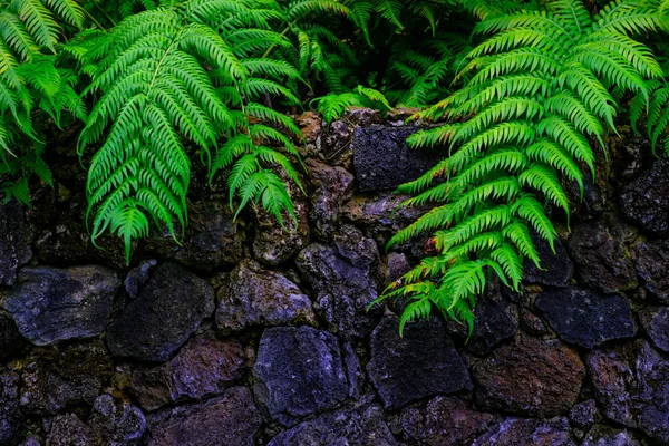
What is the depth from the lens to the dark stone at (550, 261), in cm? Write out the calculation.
Edge pixels: (534, 232), (534, 283)
Actual size across the view ≈ 24.2 cm
Apparent size = 283 - 232 = 51 px
Focal length ≈ 590 px
Distance = focal length × actual size / apparent size = 590 × 24.2 / 51 = 280.0 cm
